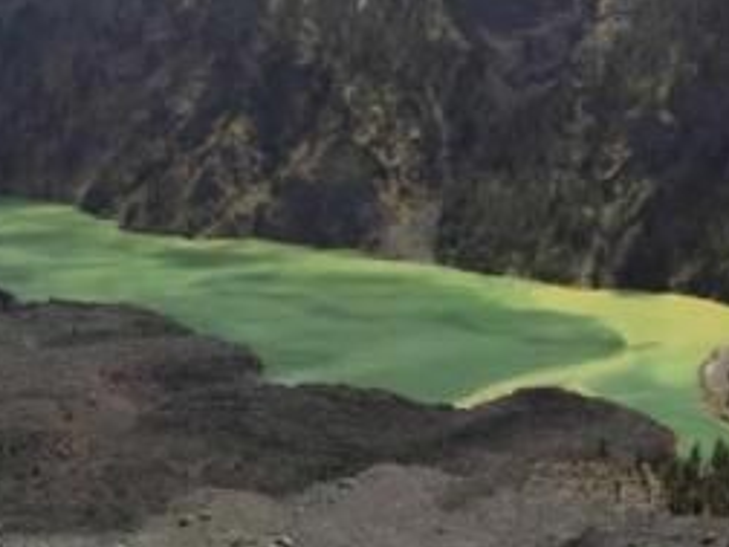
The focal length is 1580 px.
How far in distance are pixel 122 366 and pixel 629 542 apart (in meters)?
31.4

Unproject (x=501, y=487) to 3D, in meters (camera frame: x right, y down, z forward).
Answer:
(4.17, 6.59, 49.08)

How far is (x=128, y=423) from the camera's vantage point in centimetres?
5595

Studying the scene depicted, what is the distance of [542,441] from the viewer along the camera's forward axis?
55.1 m

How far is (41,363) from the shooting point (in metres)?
66.2

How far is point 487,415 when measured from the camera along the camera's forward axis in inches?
2289

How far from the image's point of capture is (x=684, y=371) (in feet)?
253

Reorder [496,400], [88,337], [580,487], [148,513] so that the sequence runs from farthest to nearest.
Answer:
[88,337] > [496,400] > [580,487] > [148,513]

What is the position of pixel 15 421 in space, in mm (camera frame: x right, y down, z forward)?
(-11830, 5015, 52776)

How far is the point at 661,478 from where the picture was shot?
5199 centimetres

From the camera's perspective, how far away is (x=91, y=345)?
71.4 meters

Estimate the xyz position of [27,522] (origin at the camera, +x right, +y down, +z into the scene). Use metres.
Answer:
(-8.94, 6.61, 41.26)

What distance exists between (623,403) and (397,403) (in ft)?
39.2

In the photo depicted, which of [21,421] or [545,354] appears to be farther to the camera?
[545,354]

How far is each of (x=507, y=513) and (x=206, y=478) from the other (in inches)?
358

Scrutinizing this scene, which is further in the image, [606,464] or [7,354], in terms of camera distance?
[7,354]

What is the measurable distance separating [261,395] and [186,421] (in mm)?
4588

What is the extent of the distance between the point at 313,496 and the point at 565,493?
26.1 feet

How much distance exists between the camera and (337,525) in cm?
4338

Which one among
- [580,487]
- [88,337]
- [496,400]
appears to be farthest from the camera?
[88,337]

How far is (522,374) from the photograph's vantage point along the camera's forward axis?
2963 inches

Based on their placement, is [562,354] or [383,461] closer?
[383,461]

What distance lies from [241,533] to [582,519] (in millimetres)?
10417
